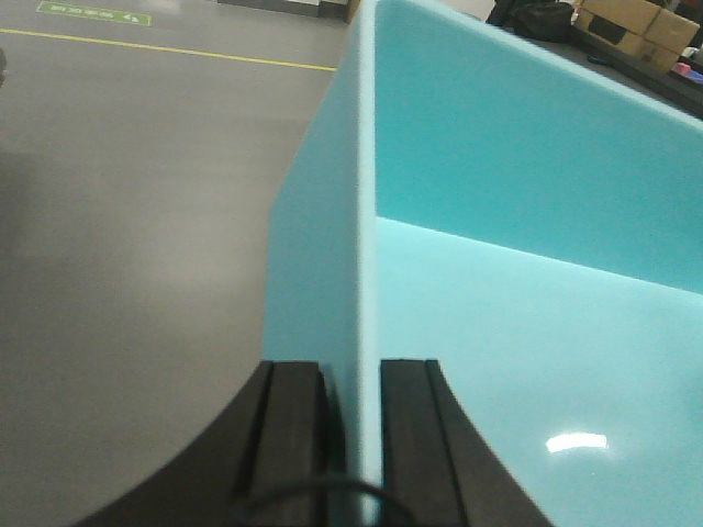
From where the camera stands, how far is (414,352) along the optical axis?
238 mm

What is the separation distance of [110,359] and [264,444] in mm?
1395

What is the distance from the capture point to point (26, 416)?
118.5 cm

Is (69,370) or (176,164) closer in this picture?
(69,370)

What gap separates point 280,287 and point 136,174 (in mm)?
1921

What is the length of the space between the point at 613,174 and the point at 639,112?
0.031 metres

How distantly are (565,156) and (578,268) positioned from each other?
0.252 feet

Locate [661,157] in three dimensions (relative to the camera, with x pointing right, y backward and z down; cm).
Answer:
(14.6, -24.7, -3.7)

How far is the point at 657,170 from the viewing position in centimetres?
25.2

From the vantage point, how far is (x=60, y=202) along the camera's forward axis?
176.5 centimetres

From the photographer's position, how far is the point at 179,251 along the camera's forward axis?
1.665 metres

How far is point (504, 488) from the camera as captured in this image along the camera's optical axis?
0.079 m

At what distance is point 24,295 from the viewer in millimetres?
1424

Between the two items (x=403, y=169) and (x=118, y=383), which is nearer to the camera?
(x=403, y=169)

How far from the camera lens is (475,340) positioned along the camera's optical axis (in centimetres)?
24.8

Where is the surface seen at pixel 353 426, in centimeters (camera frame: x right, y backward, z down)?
(0.3, -10.6, 3.7)

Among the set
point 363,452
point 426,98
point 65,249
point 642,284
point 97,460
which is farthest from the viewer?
point 65,249

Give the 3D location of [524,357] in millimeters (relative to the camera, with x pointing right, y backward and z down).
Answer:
(86, -252, 55)

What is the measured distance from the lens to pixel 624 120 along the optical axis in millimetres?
233

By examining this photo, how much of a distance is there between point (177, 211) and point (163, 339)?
1.834 feet

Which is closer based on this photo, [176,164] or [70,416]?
[70,416]

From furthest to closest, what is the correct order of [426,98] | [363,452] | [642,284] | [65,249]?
[65,249]
[642,284]
[426,98]
[363,452]

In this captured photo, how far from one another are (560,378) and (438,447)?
0.624 feet
